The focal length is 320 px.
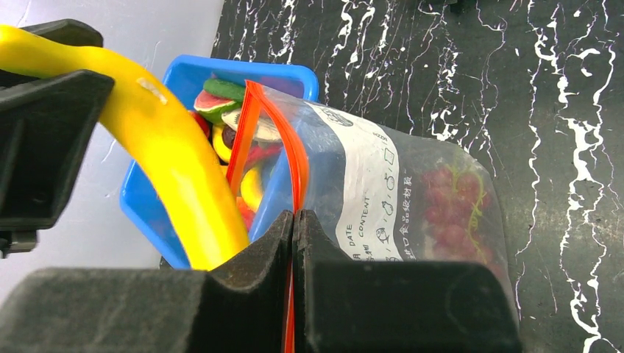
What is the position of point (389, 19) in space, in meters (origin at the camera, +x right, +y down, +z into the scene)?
(0.114, -0.237, 0.468)

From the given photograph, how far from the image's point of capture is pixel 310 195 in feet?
0.519

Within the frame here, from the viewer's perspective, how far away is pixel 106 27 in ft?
2.034

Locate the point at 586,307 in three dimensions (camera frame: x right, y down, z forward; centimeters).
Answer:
(23.6, 11.0, 27.1)

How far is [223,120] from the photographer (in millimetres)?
553

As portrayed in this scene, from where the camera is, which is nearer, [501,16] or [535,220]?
[535,220]

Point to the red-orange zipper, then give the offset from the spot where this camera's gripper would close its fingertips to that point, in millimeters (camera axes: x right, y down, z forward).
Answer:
[288,147], offset (-4, -33, 9)

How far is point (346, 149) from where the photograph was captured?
7.32 inches

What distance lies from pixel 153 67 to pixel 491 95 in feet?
2.178

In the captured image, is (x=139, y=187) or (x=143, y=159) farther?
(x=139, y=187)

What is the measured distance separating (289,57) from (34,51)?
0.503 m

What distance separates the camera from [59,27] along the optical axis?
5.22 inches

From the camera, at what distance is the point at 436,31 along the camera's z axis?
1.370 feet

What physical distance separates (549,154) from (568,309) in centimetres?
14.3

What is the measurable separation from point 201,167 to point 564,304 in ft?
1.071

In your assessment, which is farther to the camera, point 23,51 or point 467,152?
point 467,152

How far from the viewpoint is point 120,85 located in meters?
0.142

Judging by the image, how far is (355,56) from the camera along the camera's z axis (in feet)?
1.616
